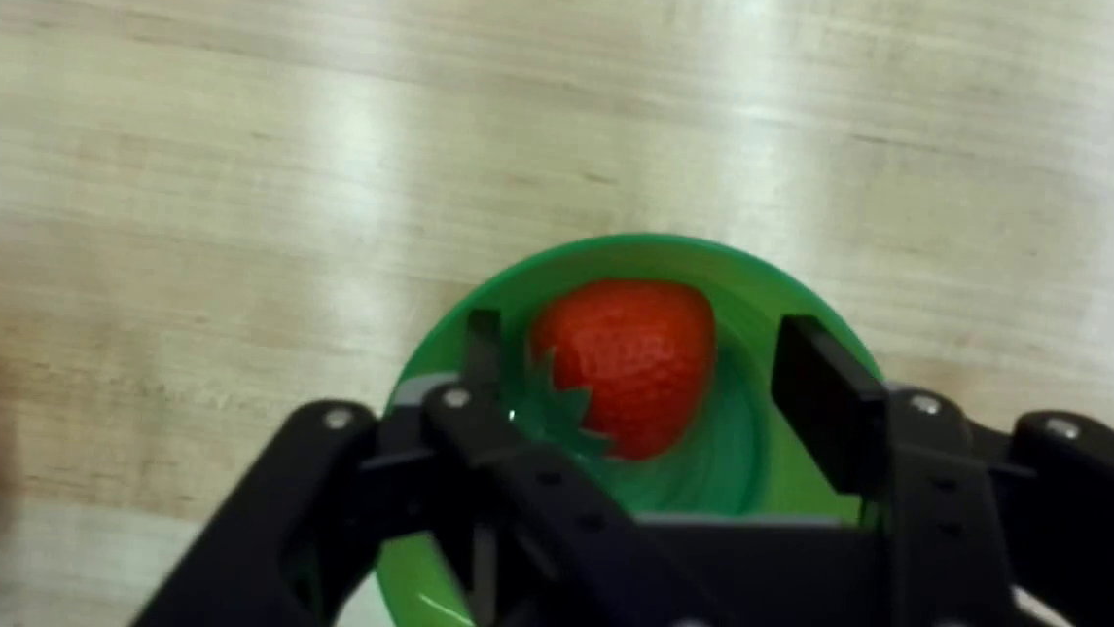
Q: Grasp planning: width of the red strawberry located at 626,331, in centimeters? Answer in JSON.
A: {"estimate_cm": 3.7}
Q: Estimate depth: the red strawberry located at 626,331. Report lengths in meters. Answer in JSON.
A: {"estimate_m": 0.169}
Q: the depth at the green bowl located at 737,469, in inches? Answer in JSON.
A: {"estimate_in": 7.6}
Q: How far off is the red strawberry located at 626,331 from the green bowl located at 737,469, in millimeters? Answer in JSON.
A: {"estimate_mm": 57}
